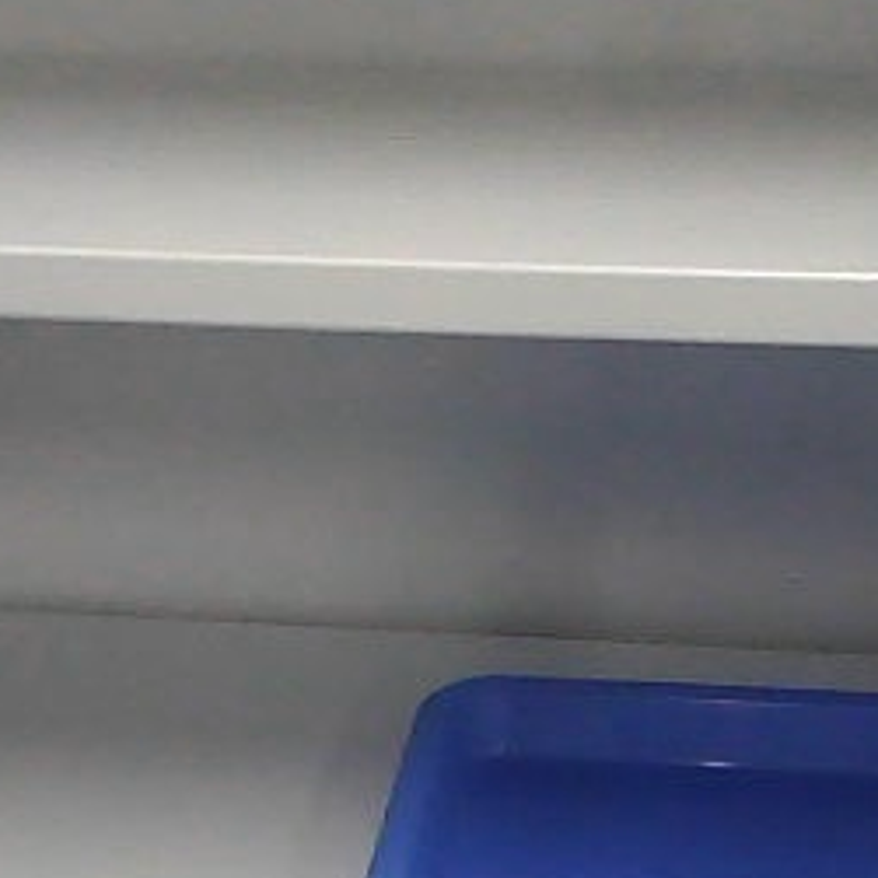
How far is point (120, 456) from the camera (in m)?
0.90
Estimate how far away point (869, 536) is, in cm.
87.4
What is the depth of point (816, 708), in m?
0.77
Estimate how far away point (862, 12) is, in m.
0.78
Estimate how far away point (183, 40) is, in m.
0.81
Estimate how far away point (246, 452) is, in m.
0.90
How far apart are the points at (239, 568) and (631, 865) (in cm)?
33.3
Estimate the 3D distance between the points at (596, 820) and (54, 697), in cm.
27.9
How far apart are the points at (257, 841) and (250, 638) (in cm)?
19.3
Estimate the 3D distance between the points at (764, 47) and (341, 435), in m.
0.28
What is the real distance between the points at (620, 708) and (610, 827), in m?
0.08
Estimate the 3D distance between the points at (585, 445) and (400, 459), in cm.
9.6
